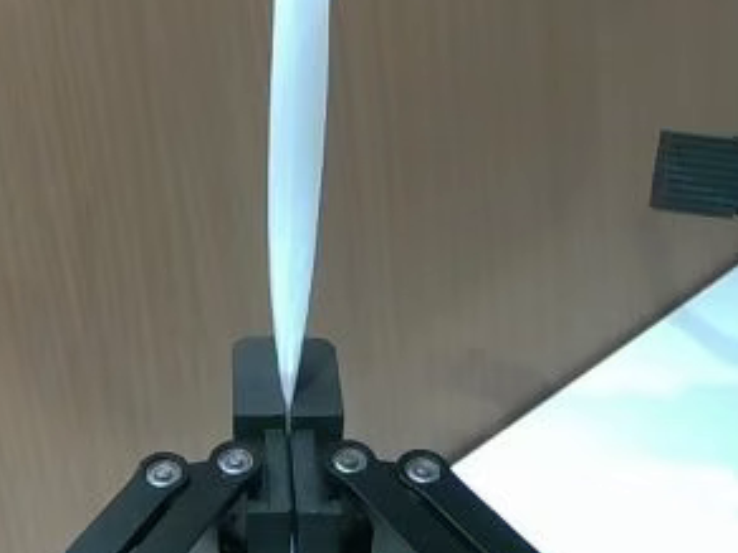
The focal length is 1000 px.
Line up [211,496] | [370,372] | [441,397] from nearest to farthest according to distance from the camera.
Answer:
[211,496]
[370,372]
[441,397]

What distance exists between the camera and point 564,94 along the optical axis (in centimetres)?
61.8

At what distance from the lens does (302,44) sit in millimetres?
150

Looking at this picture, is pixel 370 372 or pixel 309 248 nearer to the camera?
pixel 309 248

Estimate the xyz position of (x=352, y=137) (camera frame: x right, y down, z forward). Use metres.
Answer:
(-0.009, -0.070, 0.496)

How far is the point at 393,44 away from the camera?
0.500 m

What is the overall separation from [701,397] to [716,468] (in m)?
0.075

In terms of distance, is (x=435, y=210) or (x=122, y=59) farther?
(x=435, y=210)

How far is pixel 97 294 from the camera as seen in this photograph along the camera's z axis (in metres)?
0.410

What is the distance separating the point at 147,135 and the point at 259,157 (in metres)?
0.063

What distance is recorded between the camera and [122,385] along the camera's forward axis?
431 mm

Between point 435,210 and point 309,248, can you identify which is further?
point 435,210

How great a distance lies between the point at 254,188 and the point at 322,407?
0.985 ft

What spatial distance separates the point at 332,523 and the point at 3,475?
0.928 feet

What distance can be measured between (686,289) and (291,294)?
0.676 metres

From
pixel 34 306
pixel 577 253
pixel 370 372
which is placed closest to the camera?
pixel 34 306

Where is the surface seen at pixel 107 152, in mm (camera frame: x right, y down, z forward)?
(-107, -50, 395)

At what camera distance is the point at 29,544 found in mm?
416

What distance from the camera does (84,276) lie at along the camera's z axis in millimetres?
403

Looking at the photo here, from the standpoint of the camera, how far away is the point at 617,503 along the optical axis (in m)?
0.577

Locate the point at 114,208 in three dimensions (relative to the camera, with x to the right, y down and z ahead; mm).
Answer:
(-106, -28, 405)

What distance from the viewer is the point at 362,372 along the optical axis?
0.545 metres

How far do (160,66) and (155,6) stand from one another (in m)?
0.025
